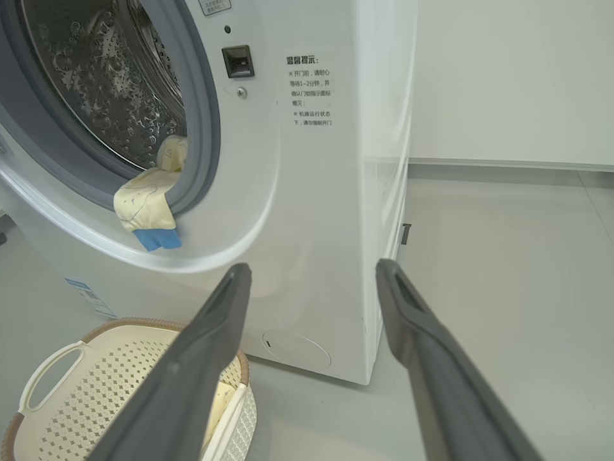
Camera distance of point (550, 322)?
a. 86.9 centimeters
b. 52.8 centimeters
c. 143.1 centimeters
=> b
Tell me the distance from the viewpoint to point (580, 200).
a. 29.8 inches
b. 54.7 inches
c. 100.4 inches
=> a
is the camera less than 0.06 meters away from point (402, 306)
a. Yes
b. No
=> b
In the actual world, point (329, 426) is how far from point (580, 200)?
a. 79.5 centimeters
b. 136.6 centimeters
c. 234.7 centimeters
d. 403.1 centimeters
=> a
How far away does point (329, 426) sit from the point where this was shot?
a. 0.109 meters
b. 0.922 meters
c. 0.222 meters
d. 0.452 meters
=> d
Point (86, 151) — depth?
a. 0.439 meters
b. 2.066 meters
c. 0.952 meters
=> a
